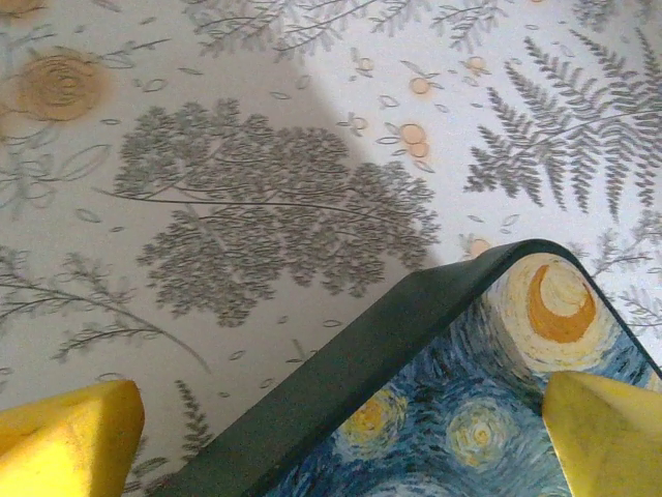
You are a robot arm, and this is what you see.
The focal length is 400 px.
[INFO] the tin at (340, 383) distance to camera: 9.9 centimetres
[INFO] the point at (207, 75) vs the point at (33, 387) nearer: the point at (33, 387)
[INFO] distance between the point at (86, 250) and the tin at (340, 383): 10.9 centimetres
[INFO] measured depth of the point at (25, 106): 14.8 centimetres
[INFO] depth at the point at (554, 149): 19.7 centimetres
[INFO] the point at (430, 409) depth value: 9.0 centimetres
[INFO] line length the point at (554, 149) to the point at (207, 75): 16.5 centimetres
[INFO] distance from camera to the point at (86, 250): 14.6 centimetres
